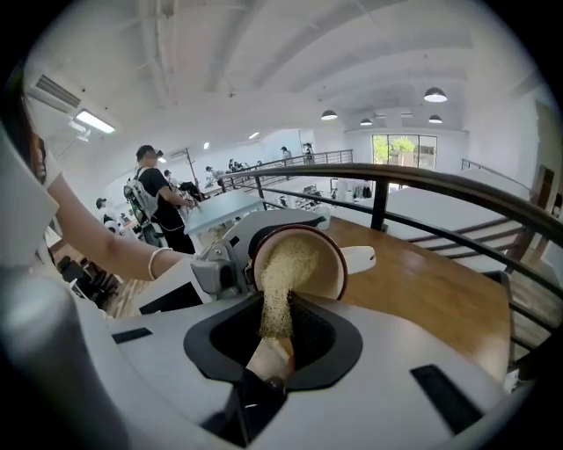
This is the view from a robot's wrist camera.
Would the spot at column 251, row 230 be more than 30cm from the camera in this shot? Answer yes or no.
no

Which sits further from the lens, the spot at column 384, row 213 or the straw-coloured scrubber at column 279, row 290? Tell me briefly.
I'd go with the spot at column 384, row 213.

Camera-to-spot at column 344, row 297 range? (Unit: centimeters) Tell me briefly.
The spot at column 344, row 297 sits about 32.4cm away.

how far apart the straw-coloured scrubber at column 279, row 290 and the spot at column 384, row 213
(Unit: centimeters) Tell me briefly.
Estimated: 68.4cm.

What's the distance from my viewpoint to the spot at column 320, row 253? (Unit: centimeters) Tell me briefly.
It's roughly 11.2cm from the lens.

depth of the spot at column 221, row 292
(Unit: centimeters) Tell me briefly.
That's 9.7cm.

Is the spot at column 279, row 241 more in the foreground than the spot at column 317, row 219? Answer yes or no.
yes

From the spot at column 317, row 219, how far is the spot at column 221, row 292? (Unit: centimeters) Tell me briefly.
11.7cm or so.

